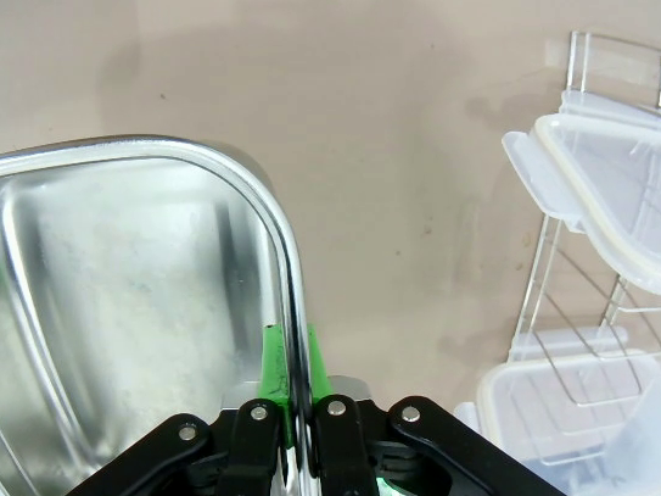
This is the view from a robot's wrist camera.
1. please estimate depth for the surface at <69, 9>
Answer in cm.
23.0 centimeters
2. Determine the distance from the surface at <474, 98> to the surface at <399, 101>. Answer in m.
0.047 meters
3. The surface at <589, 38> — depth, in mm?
234 millimeters
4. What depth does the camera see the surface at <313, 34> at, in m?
0.240 meters
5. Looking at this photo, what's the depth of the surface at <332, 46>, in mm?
243 millimeters
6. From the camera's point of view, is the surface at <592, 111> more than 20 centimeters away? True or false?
true
